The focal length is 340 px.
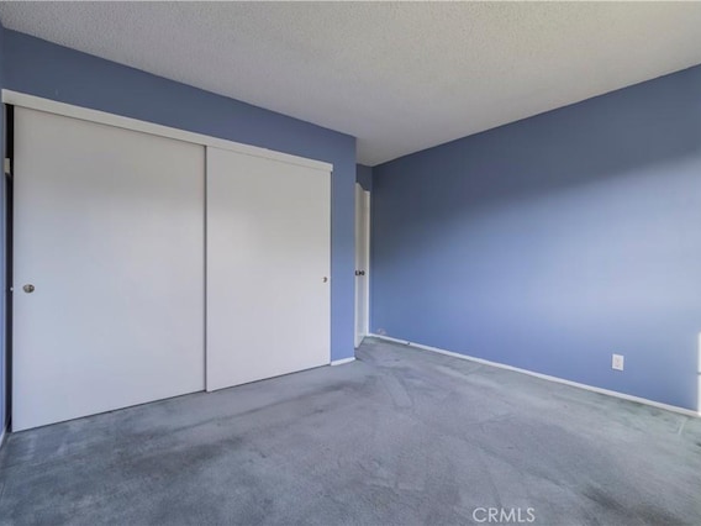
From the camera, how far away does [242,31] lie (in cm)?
214

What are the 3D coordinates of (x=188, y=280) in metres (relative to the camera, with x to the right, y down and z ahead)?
(-1.32, 0.15, 2.80)

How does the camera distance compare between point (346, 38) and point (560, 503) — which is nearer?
point (560, 503)

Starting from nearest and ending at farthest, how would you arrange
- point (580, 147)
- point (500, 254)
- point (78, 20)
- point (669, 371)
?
point (78, 20) < point (669, 371) < point (580, 147) < point (500, 254)

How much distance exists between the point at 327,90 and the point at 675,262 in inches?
118

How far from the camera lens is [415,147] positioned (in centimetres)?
431

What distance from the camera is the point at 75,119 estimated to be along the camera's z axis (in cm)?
234

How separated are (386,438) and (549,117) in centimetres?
317

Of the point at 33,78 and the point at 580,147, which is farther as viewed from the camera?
the point at 580,147

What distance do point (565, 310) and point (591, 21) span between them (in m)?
2.23

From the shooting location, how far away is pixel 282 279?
333cm

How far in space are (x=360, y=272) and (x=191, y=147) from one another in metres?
2.85

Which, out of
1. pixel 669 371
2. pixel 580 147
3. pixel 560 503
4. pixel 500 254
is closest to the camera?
pixel 560 503

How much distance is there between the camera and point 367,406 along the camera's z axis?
2621mm

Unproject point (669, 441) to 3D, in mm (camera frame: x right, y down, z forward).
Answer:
(1973, 1104, 2125)

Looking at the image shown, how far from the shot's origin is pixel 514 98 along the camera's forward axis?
2987 millimetres

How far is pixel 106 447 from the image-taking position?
2001 mm

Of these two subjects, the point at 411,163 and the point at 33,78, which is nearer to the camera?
the point at 33,78

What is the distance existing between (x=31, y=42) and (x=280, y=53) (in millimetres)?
1576

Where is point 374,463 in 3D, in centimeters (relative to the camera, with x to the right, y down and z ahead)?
(13, 110, 188)

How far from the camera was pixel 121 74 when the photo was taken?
2.51 meters

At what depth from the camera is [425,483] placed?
5.60 ft

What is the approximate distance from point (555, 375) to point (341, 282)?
7.46 ft
